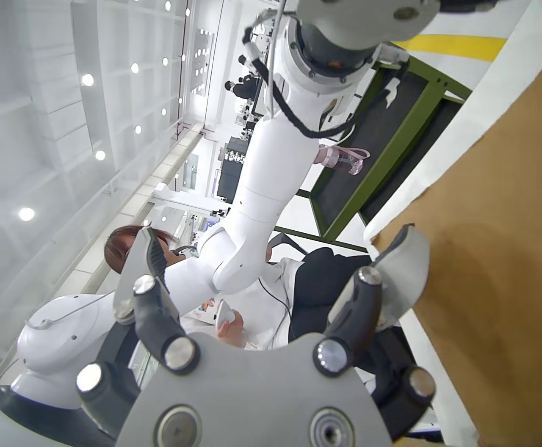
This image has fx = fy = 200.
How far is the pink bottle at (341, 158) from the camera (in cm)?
71.7
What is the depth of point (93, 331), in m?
0.269
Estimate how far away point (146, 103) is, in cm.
510.0
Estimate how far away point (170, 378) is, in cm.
5.0
